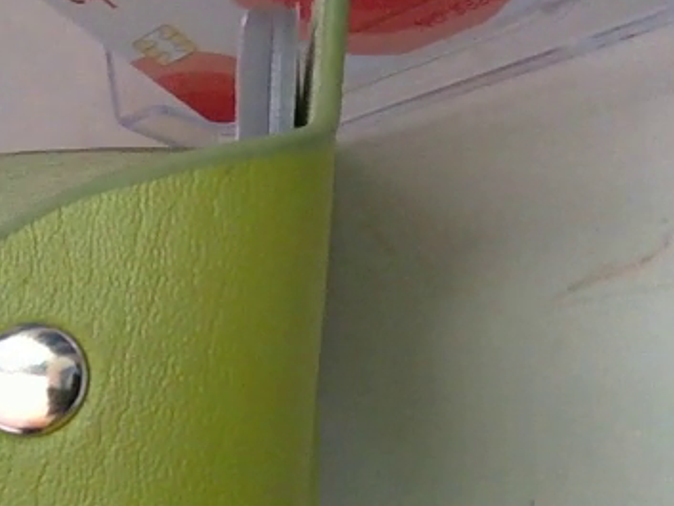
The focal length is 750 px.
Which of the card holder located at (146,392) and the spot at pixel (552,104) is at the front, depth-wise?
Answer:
card holder located at (146,392)
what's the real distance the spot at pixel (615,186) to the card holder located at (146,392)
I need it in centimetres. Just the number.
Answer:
8.9
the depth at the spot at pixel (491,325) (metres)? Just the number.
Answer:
0.136
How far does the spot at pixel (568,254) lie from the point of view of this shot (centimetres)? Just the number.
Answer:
12.8
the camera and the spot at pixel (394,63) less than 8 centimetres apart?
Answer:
No.
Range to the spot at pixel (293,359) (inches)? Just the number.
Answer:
2.7
